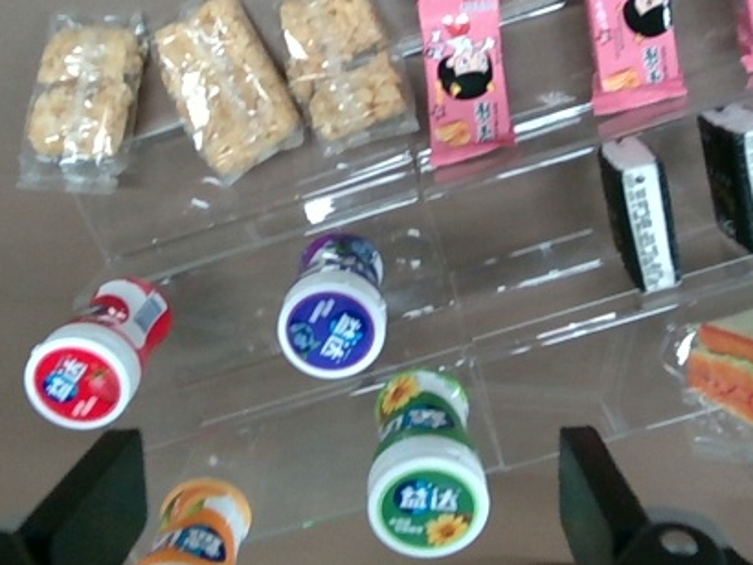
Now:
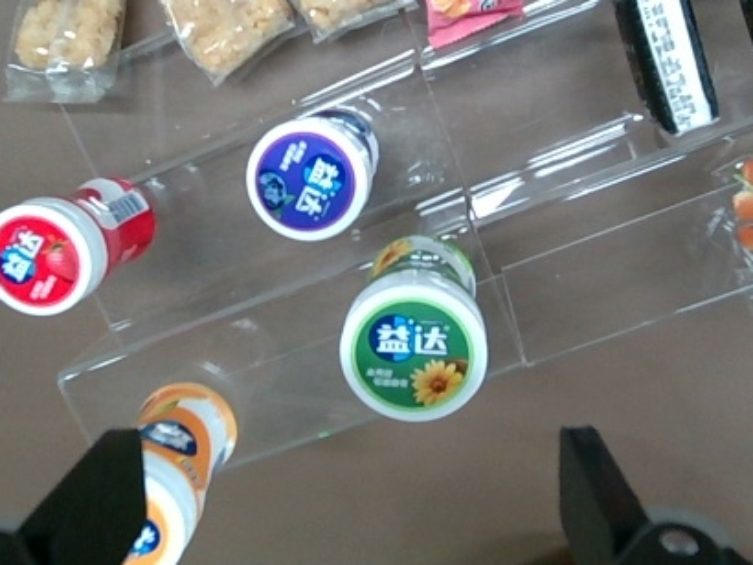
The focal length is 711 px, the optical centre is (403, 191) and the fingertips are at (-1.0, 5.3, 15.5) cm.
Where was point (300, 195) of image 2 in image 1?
[325, 342]
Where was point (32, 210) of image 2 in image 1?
[76, 342]
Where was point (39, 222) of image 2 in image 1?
[82, 352]
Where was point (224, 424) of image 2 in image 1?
[243, 516]
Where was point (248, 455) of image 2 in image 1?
[262, 532]
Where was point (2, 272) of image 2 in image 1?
[46, 393]
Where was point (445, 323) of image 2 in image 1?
[457, 487]
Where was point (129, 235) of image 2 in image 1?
[153, 340]
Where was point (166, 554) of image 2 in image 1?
out of view
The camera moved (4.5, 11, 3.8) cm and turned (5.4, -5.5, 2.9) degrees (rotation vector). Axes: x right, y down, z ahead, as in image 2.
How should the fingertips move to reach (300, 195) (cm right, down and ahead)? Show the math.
In image 1: (325, 342)
Lens distortion: small
Corrected for the turn = (325, 342) rotated by (-5.4, 5.5, -2.9) degrees = (402, 415)
Disparity in y = 415 - 195 = 220 px
Pixels from centre = 415 - 191 = 224 px
Depth = (focal length * move down - pixels from centre * move ahead) / disparity = (711 * 11 - 224 * 3.8) / 220 = (7821 - 851.2) / 220 = 6969.8 / 220 = 31.7 cm
Right of the camera = (x - centre x) * depth / focal length = (300 - 403) * 31.7 / 711 = -4.6 cm
Down from the camera = (y - centre y) * depth / focal length = (195 - 191) * 31.7 / 711 = 0.2 cm
From the fingertips = (right, down, depth) - fingertips = (-4.6, 0.2, 31.7) - (-1.0, 5.3, 15.5) = (-3.6, -5.1, 16.2) cm
If I closed now, would that point be between the fingertips? no
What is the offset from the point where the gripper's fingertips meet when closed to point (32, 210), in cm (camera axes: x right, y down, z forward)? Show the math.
In image 1: (76, 342)
Lens distortion: small
Corrected for the turn = (76, 342) rotated by (-5.4, 5.5, -2.9) degrees = (158, 421)
Disparity in y = 421 - 210 = 211 px
Pixels from centre = 421 - 191 = 230 px
Depth = (focal length * move down - pixels from centre * move ahead) / disparity = (711 * 11 - 230 * 3.8) / 211 = (7821 - 874) / 211 = 6947 / 211 = 32.9 cm
Right of the camera ≈ -17.3 cm
Down from the camera ≈ 0.8 cm
From the fingertips = (right, down, depth) - fingertips = (-17.3, 0.8, 32.9) - (-1.0, 5.3, 15.5) = (-16.3, -4.5, 17.4) cm
If I closed now, would that point be between the fingertips? no
